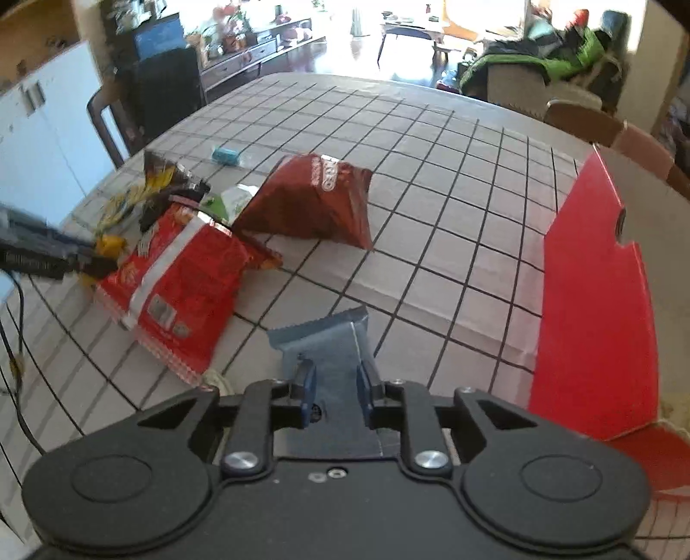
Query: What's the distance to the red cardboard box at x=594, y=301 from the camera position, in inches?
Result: Around 5.1in.
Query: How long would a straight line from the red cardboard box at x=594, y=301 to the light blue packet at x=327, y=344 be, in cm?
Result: Around 14.0cm.
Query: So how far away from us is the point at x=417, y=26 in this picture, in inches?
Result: Around 87.8in.
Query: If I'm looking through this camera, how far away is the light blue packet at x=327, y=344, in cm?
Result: Around 13.8cm.
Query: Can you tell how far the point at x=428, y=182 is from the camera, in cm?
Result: Around 29.0cm.
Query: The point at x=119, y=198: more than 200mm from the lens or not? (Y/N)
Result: Y.
